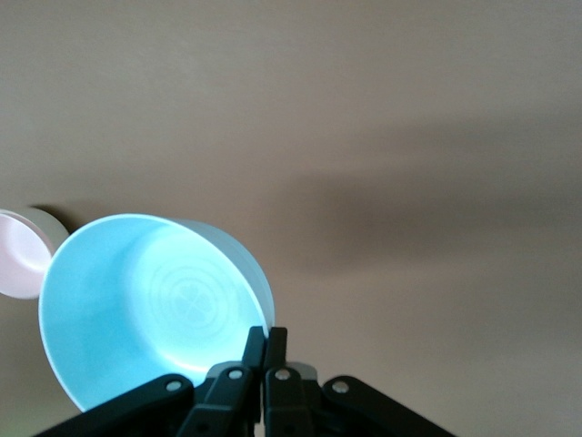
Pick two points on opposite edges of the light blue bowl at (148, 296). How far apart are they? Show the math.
Physical size: about 10.6 cm
Edge pixels: (40, 326), (264, 275)
Apparent size = sqrt((264 - 40)^2 + (326 - 275)^2) = 230 px
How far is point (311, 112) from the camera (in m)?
0.385
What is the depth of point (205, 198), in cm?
43.3
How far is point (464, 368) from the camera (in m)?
0.481
